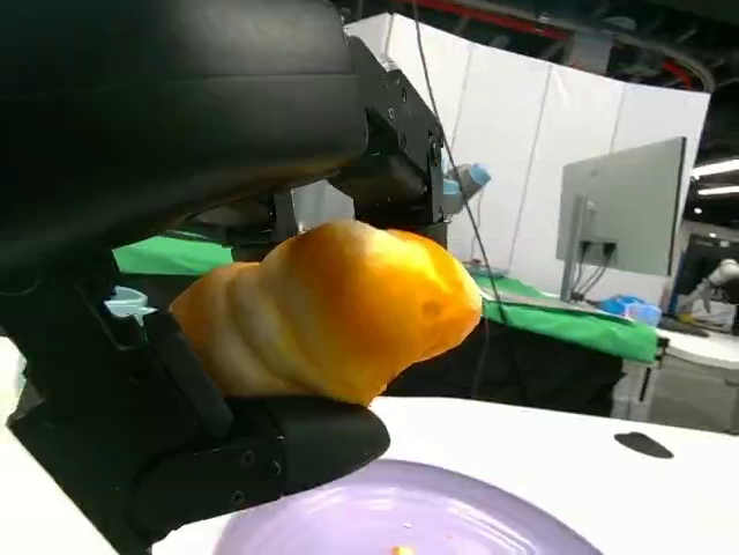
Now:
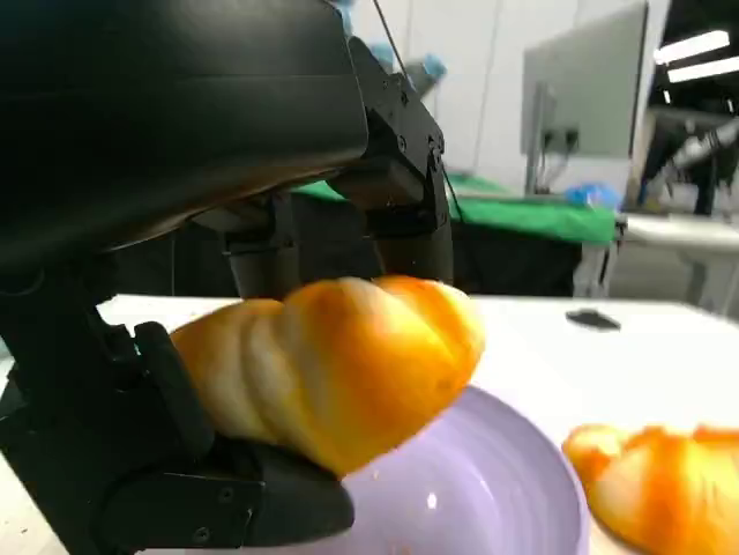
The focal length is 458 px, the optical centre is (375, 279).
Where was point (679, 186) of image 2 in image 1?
[716, 304]
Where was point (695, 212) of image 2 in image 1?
[732, 331]
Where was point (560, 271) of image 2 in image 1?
[599, 383]
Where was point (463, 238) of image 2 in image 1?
[503, 339]
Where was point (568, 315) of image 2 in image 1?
[617, 437]
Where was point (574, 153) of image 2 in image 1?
[611, 264]
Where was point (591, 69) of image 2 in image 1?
[630, 190]
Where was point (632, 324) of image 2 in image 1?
[682, 452]
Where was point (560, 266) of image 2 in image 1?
[599, 379]
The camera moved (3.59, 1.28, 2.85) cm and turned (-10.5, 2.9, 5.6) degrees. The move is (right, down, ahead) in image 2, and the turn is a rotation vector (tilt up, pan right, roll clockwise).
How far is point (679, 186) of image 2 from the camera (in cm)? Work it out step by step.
In image 1: (716, 304)
Lens distortion: small
Corrected for the turn = (716, 304) rotated by (10.5, -2.9, -5.6) degrees = (682, 189)
Parallax in x = 682 - 679 = 3 px, too small to triangulate
Depth: about 198.8 cm
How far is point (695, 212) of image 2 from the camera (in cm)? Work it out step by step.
In image 1: (732, 331)
Lens distortion: small
Corrected for the turn = (732, 331) rotated by (10.5, -2.9, -5.6) degrees = (696, 214)
Parallax in y = 214 - 212 = 2 px, too small to triangulate
Depth: about 206.9 cm
